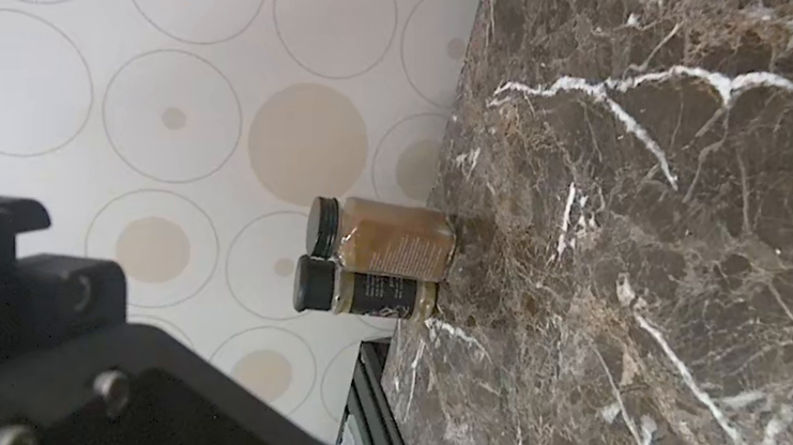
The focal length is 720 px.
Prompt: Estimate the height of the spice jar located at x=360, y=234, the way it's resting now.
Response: It stands 10.2 cm high.

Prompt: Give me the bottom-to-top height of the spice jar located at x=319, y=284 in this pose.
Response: It's 10.2 cm tall.

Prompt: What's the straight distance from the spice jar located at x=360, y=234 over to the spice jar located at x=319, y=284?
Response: My estimate is 5.1 cm.

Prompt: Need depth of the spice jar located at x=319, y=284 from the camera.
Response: About 54.3 cm from the camera.

